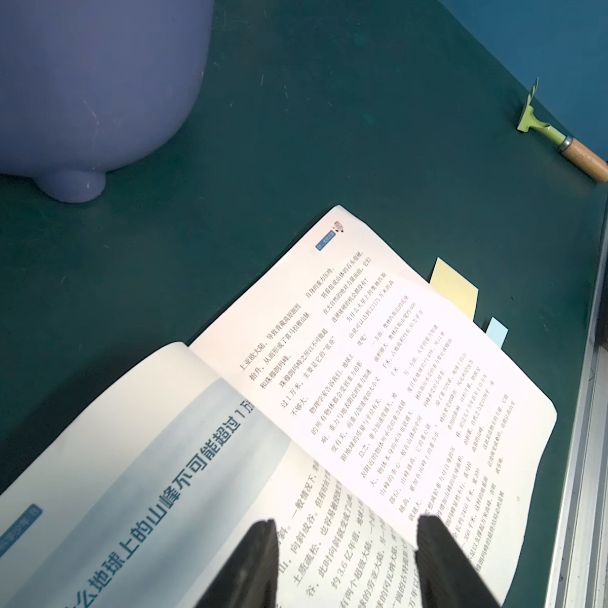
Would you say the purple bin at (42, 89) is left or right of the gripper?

left

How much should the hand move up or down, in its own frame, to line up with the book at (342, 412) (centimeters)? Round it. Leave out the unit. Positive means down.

6

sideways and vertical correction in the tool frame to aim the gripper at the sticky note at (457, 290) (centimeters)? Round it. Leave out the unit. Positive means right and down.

[10, 3]

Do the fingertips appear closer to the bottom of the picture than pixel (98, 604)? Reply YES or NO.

NO.

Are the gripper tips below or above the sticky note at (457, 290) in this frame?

Below.

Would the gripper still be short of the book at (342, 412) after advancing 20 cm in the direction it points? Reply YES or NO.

NO.

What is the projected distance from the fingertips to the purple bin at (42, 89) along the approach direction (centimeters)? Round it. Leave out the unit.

10

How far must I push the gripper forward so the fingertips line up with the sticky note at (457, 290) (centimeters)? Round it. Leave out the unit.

22

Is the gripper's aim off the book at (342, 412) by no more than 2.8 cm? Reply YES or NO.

NO.

